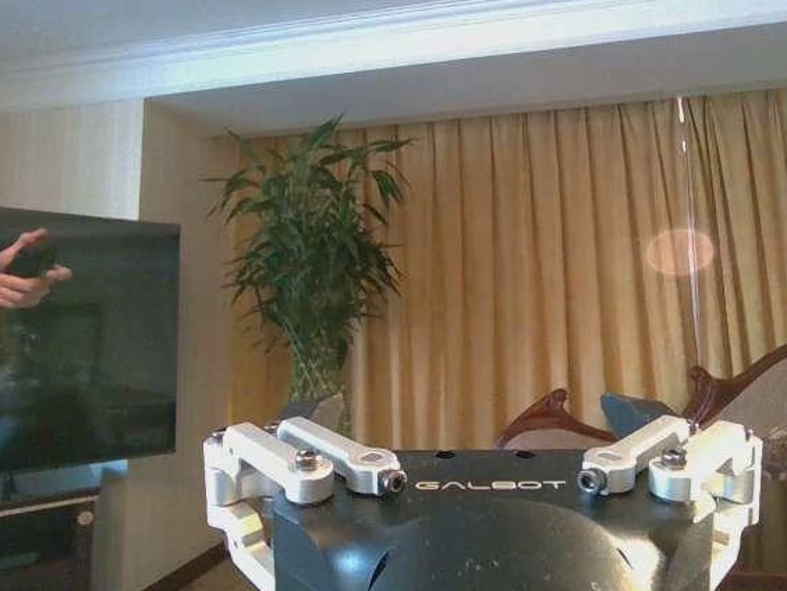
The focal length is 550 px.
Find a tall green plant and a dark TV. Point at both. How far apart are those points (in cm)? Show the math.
Tall green plant: at (318, 269), depth ≈ 227.7 cm
Dark TV: at (88, 356), depth ≈ 205.4 cm
Offset across the image ≈ 88.7 cm
Depth offset = 227.7 - 205.4 = 22.3 cm
Straight-line distance = √(offset across the image² + depth offset²) = √(88.7² + 22.3²) = 91.5 cm
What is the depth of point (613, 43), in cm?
218.4
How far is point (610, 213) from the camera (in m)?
2.858
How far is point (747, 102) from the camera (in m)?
2.841
